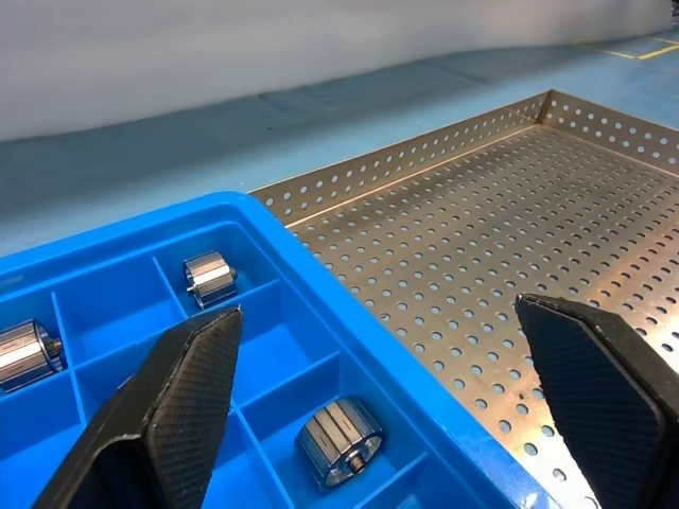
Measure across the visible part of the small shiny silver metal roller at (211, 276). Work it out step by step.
True span ~ 2.7 cm
Edge pixels: (188, 287), (232, 267)
Span in the image = sqrt((232 - 188)**2 + (287 - 267)**2) = 48 px
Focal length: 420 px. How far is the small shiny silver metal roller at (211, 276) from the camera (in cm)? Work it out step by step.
Distance from the camera = focal length * true span / span in the image = 420 * 2.7 / 48 = 23.6 cm
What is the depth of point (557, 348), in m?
0.086
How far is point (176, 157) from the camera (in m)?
0.403
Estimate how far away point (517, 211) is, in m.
0.367
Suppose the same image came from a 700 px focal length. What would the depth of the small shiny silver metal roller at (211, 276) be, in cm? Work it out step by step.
Distance from the camera = focal length * true span / span in the image = 700 * 2.7 / 48 = 39.4 cm
